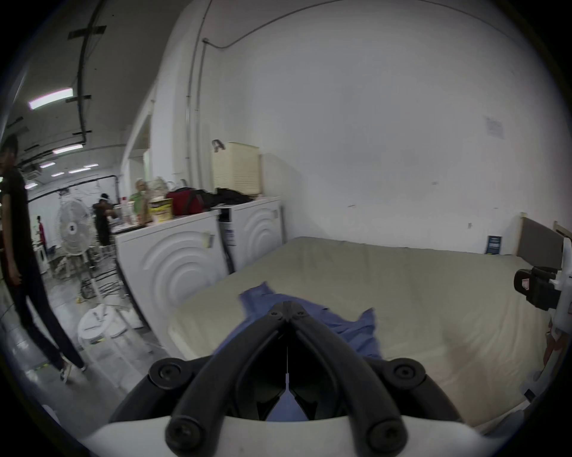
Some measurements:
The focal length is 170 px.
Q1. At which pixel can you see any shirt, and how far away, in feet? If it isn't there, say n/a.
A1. [350, 325], 1.4 ft

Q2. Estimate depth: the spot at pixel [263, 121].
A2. Around 4.7 ft.

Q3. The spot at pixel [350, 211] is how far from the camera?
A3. Around 4.1 ft.

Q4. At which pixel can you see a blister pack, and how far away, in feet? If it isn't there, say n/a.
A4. n/a

